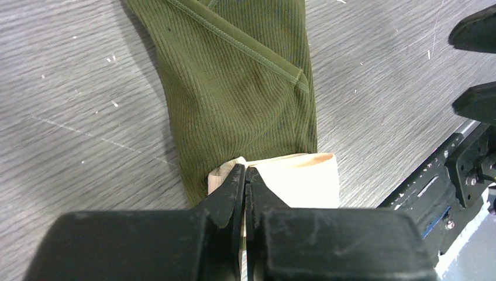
To line the gripper up with the ribbed green fabric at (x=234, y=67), it needs to move 0.005 m to the left.
The fingertips would come level with the ribbed green fabric after a forward move of 0.048 m.
